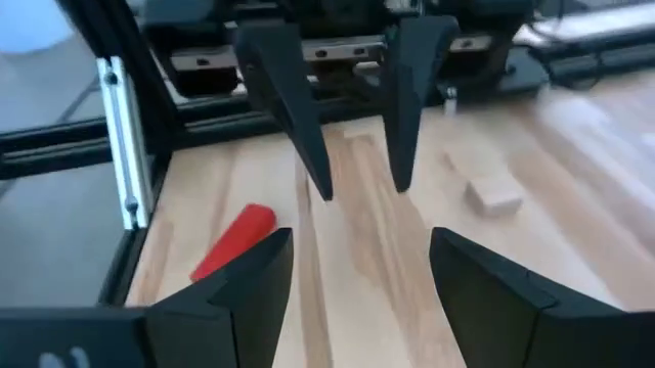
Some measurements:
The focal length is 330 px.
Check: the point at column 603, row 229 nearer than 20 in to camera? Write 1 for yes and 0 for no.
1
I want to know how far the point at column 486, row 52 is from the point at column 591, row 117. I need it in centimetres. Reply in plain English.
The estimated distance from the point at column 591, row 117 to the point at column 486, row 52 is 22.7 cm.
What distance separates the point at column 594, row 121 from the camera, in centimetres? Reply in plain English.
Relative to the camera, the point at column 594, row 121 sits at a depth of 33.0 cm.
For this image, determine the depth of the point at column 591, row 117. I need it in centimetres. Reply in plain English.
The point at column 591, row 117 sits 33.5 cm from the camera.
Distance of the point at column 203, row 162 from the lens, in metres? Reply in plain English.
Relative to the camera, the point at column 203, row 162 sits at a depth of 0.352 m.
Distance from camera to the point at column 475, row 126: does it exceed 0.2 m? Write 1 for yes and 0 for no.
1
